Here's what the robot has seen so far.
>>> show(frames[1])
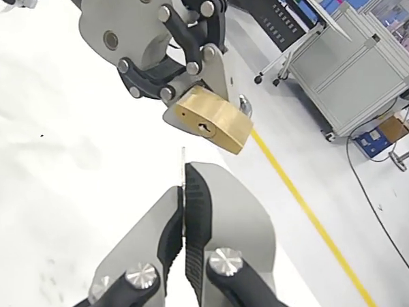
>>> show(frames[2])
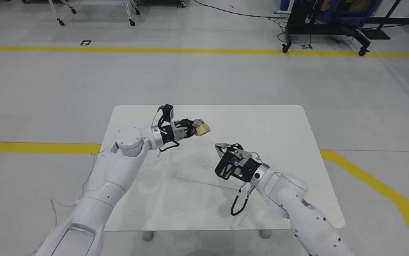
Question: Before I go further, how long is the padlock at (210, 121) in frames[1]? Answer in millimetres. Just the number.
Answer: 47

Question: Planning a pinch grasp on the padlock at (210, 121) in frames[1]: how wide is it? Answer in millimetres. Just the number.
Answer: 25

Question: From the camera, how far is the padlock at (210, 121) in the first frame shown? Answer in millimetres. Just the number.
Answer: 188

